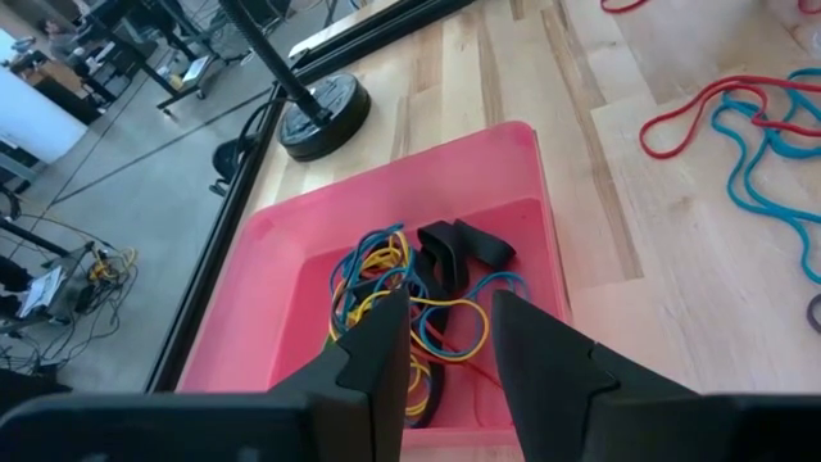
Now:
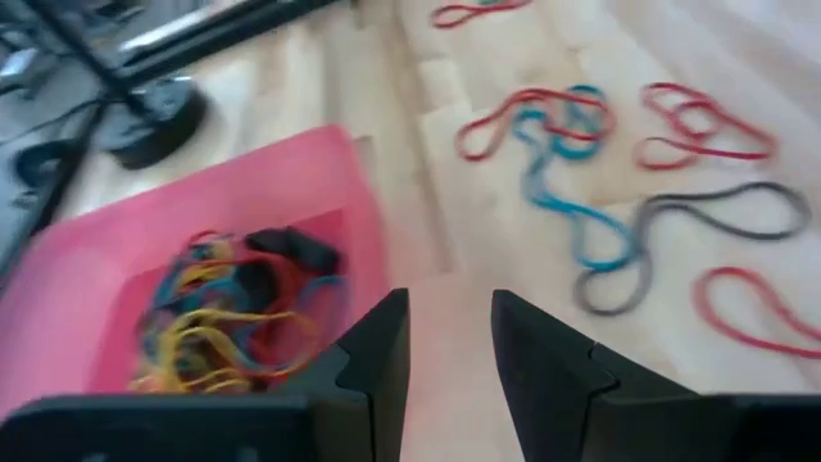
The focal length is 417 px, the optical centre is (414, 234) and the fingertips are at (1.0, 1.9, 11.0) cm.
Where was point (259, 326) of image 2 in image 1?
[438, 314]
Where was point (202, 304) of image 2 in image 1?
[383, 289]
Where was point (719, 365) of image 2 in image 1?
out of view
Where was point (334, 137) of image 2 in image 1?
[519, 133]
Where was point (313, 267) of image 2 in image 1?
[487, 262]
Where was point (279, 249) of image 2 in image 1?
[451, 243]
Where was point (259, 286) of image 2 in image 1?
[435, 277]
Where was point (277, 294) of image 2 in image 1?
[453, 285]
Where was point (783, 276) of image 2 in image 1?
out of view
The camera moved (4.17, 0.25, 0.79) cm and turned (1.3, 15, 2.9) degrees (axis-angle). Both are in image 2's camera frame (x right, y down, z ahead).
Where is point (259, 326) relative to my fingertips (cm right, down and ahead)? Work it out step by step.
Same point in image 1: (438, 314)
Lens distortion: small
Without the rotation = (438, 314) rotated by (-1.3, -15, -2.9) degrees = (332, 327)
Shift in x = 332 - 259 = 73 px
Pixels from centre = 332 - 414 = -82 px
Depth = (focal length × move right - pixels from centre × move ahead) / shift = (417 × 4.17 - (-82) × 0.79) / 73 = (1738.89 - (-64.78)) / 73 = 1803.67 / 73 = 24.7 cm
Right of the camera = (x - centre x) × depth / focal length = (259 - 414) × 24.7 / 417 = -9.2 cm
Down from the camera = (y - centre y) × depth / focal length = (326 - 234) × 24.7 / 417 = 5.4 cm
Offset = (right, down, depth) - fingertips = (-9.2, 5.4, 24.7) - (1.0, 1.9, 11.0) = (-10.2, 3.5, 13.7) cm
Would the fingertips close on that exact spot? no
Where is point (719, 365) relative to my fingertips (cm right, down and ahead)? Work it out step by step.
Same point in image 1: out of view, so can't triangulate
Estimated depth ≈ 18.6 cm
Right of the camera ≈ 13.8 cm
Down from the camera ≈ 5.9 cm
Offset = (right, down, depth) - fingertips = (13.8, 5.9, 18.6) - (1.0, 1.9, 11.0) = (12.8, 4.0, 7.6) cm
Would the fingertips close on that exact spot? no
